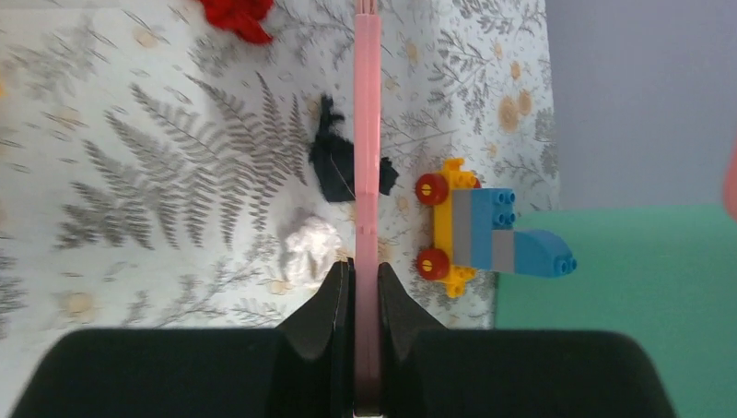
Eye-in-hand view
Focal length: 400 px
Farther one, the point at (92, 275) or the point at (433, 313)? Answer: point at (433, 313)
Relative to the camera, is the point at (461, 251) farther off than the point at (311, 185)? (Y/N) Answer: Y
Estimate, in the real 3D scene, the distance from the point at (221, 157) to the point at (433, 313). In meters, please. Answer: 0.229
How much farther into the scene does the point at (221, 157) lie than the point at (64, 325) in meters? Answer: 0.049
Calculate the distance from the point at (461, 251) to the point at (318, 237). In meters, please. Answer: 0.127
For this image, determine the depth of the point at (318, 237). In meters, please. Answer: 0.265
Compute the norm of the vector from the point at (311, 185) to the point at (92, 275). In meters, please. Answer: 0.137
